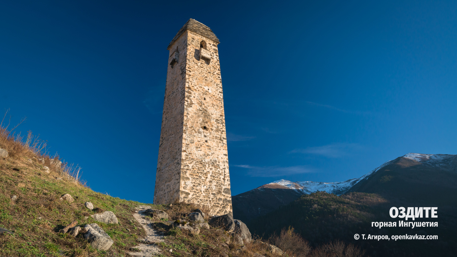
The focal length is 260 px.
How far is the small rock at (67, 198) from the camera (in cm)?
703.9
